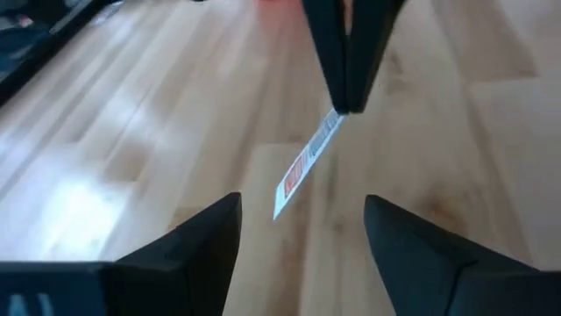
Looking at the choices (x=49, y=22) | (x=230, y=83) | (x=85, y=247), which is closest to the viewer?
(x=85, y=247)

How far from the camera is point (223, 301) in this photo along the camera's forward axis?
0.279 ft

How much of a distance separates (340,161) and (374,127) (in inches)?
1.31

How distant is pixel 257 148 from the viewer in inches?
7.73

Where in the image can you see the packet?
(305, 165)

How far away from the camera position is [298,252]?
145mm

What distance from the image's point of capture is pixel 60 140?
0.891ft

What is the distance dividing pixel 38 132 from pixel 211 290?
330mm

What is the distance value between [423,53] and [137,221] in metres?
0.235

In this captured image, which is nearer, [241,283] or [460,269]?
[460,269]

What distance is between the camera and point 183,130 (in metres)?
0.231

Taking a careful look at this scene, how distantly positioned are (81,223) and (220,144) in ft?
0.365

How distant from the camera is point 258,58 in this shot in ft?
0.878

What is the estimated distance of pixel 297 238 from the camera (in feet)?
0.491

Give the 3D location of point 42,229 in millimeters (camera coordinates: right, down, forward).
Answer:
(-174, 50, 204)

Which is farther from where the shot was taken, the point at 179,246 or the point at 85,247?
the point at 85,247

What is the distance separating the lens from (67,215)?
0.675 ft

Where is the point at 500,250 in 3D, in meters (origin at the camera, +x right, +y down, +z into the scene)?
(0.095, 0.039, 0.122)
